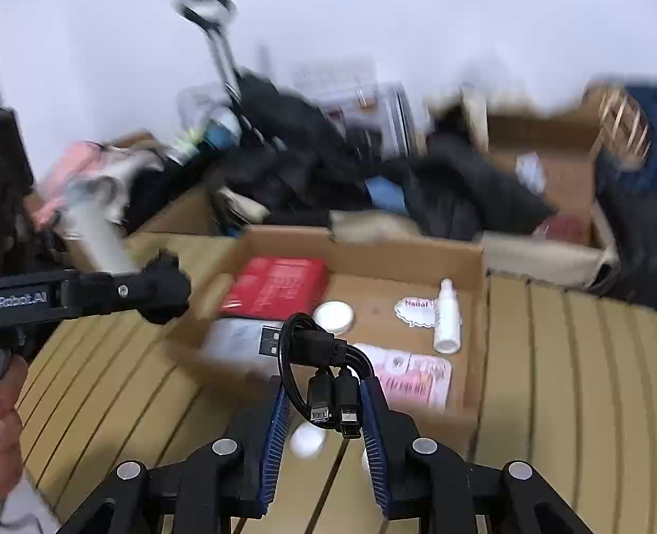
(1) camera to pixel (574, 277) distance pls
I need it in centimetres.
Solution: Estimated at 38.2 centimetres.
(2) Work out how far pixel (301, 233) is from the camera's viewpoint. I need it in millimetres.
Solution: Looks like 403 millimetres.
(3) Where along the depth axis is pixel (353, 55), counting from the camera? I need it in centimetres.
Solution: Estimated at 74.4 centimetres.
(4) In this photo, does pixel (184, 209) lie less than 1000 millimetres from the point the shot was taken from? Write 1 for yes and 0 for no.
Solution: 1
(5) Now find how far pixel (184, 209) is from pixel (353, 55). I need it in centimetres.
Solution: My estimate is 60.1 centimetres.
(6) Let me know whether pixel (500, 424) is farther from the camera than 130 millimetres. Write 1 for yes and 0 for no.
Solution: 1
